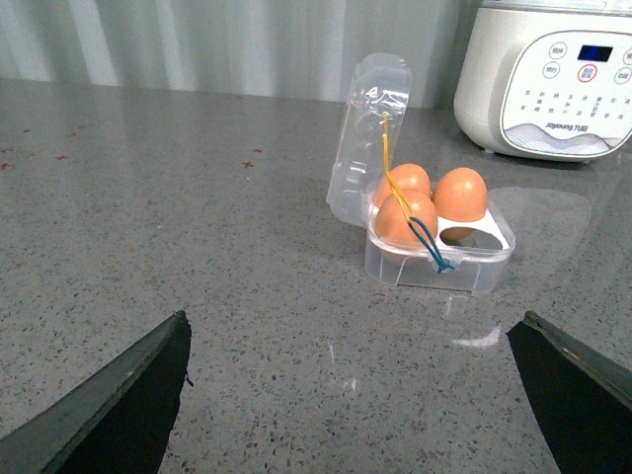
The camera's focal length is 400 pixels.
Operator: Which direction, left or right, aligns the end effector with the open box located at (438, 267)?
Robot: Right for the open box located at (438, 267).
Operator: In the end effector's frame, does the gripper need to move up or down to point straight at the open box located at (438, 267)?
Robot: Move the gripper down.
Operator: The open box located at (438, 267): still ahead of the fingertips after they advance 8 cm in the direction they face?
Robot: Yep.
